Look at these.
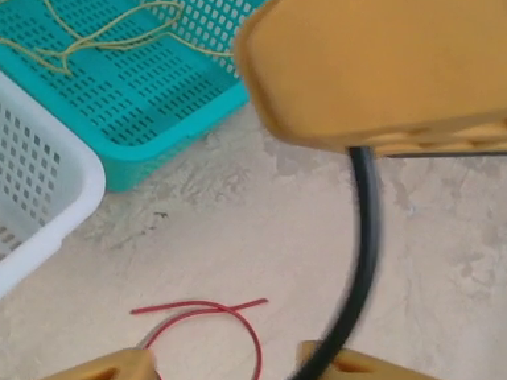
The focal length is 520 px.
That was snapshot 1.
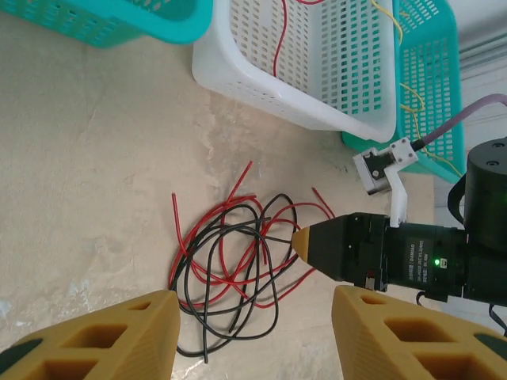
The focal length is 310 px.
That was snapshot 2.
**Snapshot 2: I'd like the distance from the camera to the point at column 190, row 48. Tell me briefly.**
31.9 cm, roughly.

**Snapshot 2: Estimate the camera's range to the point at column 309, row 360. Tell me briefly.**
Roughly 38.9 cm from the viewpoint.

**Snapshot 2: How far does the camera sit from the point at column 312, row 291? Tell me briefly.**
Somewhere near 40.5 cm.

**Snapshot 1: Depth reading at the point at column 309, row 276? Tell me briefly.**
Its depth is about 46.1 cm.

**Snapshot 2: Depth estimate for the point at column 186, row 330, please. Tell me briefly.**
Roughly 28.5 cm.

